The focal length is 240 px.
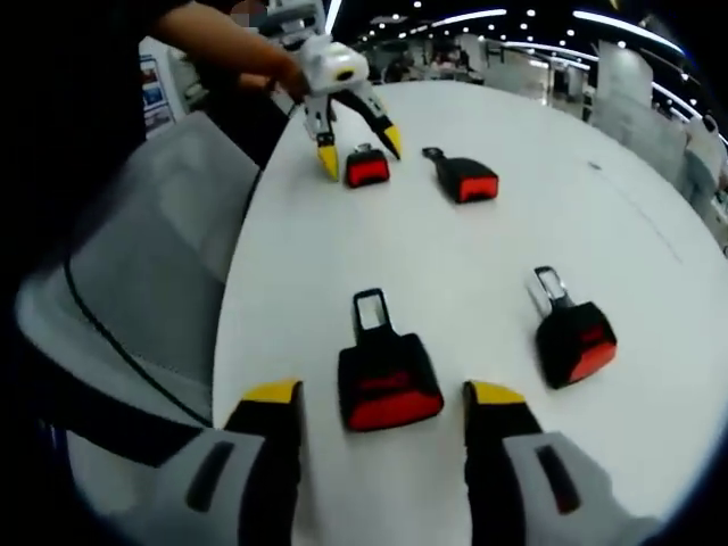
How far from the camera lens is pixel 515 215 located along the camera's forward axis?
0.205 metres

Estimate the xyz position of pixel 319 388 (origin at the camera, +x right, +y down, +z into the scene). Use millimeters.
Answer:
(-32, 66, 133)

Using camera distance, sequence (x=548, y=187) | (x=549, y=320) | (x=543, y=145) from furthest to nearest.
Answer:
(x=543, y=145), (x=548, y=187), (x=549, y=320)

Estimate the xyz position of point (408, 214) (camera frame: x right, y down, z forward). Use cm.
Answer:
(3.6, -6.3, 22.4)

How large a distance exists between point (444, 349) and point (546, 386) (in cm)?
7.3

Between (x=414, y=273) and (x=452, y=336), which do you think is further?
(x=414, y=273)

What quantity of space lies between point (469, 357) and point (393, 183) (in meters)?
0.213

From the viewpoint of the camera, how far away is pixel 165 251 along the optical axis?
0.549ft

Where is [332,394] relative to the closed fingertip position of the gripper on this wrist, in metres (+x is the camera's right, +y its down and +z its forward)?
(-0.027, 0.006, 0.004)

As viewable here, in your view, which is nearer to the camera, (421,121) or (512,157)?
(512,157)

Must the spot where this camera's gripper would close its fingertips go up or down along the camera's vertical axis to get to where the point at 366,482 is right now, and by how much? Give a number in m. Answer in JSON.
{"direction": "down", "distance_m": 0.046}

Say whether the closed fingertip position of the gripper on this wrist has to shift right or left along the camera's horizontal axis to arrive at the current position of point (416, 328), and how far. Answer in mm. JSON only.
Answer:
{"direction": "right", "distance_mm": 25}

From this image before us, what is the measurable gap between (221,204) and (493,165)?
385mm

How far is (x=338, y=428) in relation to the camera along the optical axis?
0.116m

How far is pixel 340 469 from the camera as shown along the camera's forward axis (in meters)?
0.100

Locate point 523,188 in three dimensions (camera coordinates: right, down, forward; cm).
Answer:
(18.6, -11.2, 23.5)

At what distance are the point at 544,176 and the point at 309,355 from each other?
35.9 cm

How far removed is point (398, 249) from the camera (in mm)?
196

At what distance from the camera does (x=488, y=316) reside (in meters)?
0.145

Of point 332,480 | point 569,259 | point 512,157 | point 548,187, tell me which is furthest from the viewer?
point 512,157

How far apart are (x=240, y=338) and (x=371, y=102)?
319mm

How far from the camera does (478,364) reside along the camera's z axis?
0.127 meters

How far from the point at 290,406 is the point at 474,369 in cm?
10.3

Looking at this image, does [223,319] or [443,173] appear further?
[443,173]

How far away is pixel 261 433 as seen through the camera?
0.216 ft

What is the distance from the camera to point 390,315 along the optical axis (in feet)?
0.521

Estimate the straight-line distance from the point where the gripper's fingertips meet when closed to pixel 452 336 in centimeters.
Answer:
5.6
